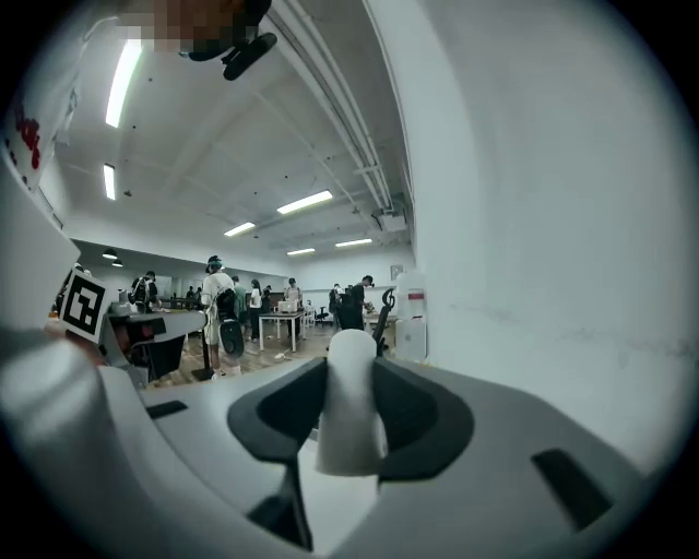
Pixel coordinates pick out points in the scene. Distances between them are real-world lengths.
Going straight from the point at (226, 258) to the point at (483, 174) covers 6.17 m.
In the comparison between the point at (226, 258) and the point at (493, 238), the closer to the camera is the point at (493, 238).
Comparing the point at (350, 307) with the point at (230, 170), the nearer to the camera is the point at (350, 307).
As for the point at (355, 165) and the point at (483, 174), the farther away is the point at (355, 165).
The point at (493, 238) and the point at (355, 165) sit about 3.31 m from each other.
